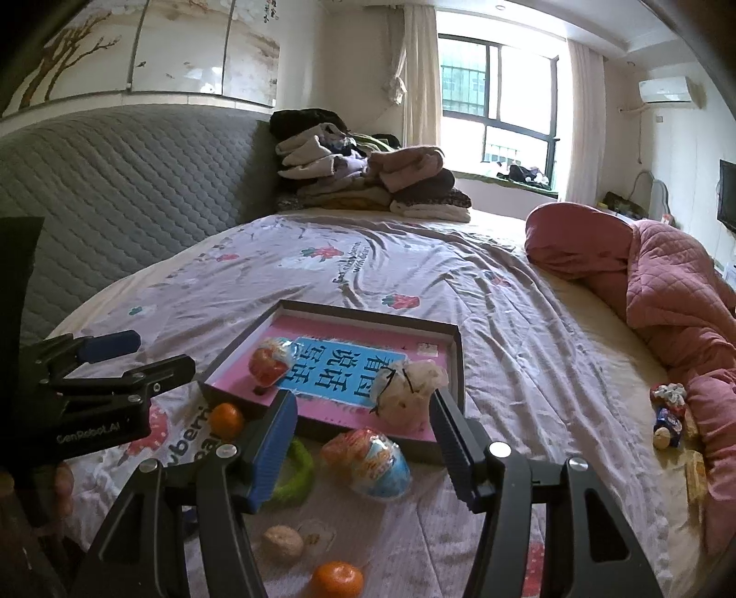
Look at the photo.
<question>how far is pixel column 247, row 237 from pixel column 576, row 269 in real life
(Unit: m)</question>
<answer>My estimate is 1.036m.</answer>
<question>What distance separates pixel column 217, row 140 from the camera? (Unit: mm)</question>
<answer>Close to 896mm.</answer>
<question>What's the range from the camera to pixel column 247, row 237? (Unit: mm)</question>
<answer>That's 844mm.</answer>
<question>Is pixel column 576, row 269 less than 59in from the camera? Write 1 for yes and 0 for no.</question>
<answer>1</answer>
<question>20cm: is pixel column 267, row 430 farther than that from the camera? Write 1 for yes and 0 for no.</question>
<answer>0</answer>
